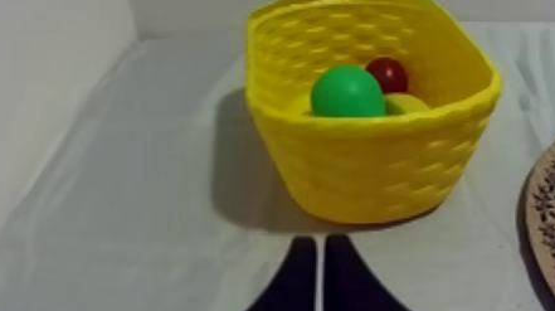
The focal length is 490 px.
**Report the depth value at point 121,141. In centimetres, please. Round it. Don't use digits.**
Fifty-four centimetres

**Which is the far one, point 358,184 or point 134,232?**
Point 134,232

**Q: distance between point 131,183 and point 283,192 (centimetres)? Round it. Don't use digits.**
Sixteen centimetres

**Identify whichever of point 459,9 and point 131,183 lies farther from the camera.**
Point 459,9

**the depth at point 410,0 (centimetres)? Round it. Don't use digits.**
Forty-seven centimetres

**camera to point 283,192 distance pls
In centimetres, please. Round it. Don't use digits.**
Forty-two centimetres

